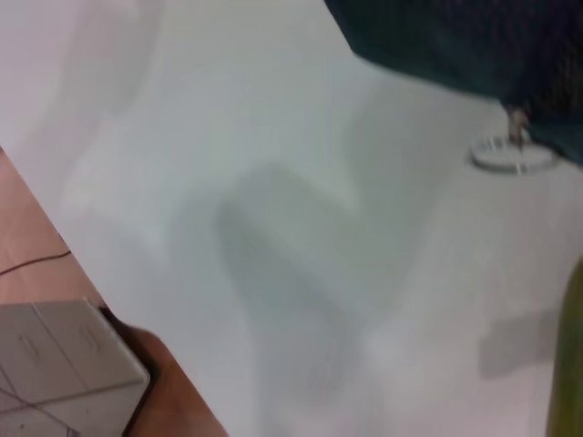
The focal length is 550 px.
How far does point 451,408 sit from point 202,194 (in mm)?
225

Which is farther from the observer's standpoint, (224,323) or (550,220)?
(224,323)

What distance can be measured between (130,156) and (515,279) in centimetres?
31.4

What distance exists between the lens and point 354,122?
34.6cm

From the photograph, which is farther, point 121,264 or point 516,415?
point 121,264

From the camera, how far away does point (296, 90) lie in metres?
0.37

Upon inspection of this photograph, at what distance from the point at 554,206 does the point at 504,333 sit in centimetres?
7.0

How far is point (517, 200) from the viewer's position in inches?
11.41

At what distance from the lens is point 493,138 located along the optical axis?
0.30 m

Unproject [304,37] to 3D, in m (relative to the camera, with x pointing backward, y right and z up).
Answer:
(-0.370, 0.005, 0.122)

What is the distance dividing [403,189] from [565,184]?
86 millimetres

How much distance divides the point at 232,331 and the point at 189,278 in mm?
56

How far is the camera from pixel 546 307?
0.28m

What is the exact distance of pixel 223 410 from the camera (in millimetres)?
395

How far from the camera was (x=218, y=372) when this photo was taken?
0.40 m

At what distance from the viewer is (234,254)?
39.5 centimetres

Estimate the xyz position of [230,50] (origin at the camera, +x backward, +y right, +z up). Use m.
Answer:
(-0.405, -0.049, 0.124)

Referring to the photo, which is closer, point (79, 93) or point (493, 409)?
point (493, 409)

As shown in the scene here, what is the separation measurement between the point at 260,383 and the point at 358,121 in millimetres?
187

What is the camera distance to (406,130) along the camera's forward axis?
0.33m

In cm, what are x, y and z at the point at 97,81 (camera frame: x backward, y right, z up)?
(-48.6, -17.5, 12.2)
